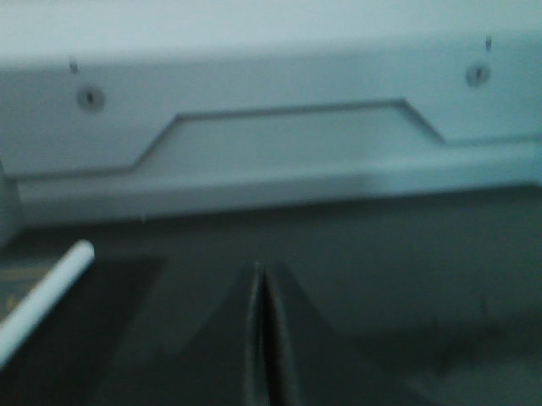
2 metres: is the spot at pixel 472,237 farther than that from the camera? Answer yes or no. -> no
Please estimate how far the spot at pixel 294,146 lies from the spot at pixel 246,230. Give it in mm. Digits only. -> 241
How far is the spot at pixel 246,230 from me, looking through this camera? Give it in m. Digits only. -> 0.855
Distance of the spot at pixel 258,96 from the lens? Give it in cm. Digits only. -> 91.2
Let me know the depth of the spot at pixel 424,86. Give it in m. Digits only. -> 0.950
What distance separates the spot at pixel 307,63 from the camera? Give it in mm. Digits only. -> 904
